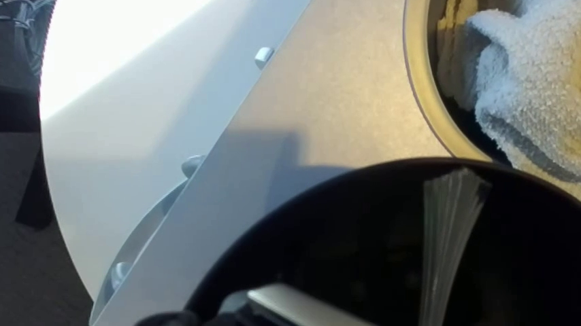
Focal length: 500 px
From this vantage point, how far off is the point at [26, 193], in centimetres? Maybe 140.2 centimetres.
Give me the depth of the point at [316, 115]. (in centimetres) It's 23.4 centimetres away.
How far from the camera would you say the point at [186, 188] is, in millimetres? Roughly 236 millimetres from the viewpoint.
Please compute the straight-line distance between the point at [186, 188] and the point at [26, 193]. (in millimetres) Around 1331 millimetres.
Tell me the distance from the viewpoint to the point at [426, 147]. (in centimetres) The depth is 23.6 centimetres.
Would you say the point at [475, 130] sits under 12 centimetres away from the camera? no
